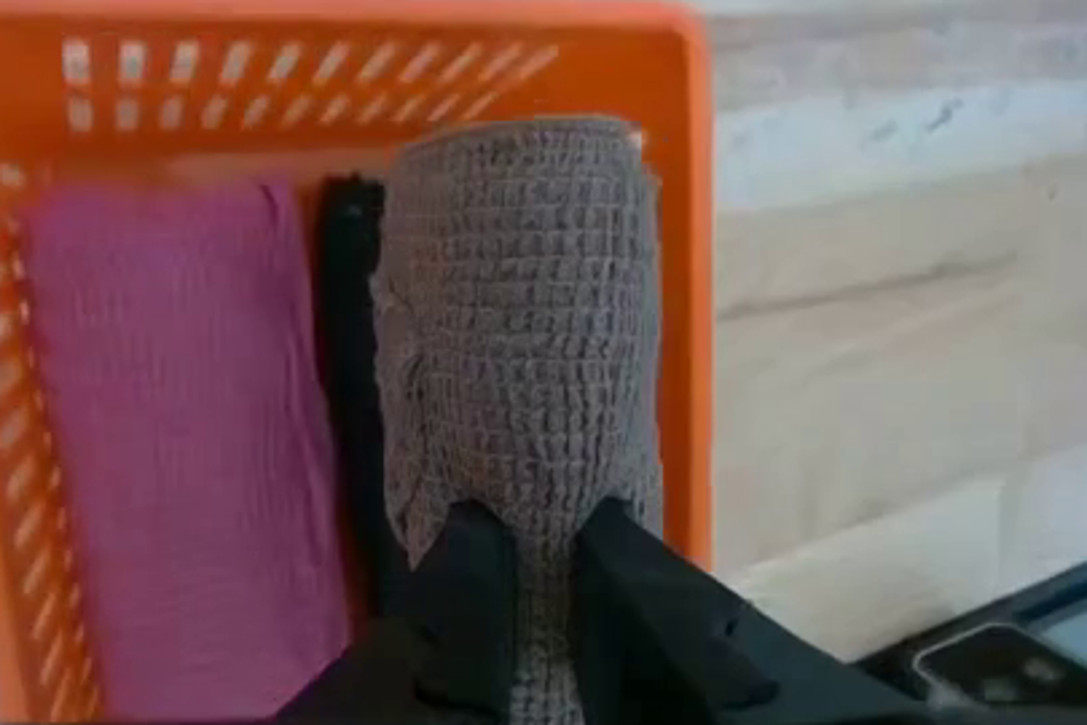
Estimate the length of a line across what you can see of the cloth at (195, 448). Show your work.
Actual size ≈ 4.5 cm
Edge pixels: (64, 466), (330, 431)
Apparent size = √((330 − 64)² + (466 − 431)²) = 268 px
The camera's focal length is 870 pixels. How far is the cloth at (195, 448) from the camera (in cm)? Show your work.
Depth = focal length × actual size ÷ apparent size = 870 × 4.5 ÷ 268 = 14.6 cm
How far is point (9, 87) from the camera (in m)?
0.122
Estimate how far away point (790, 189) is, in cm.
22.7
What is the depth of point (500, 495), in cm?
10.3
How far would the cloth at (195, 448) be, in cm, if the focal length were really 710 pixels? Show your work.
Depth = focal length × actual size ÷ apparent size = 710 × 4.5 ÷ 268 = 11.9 cm
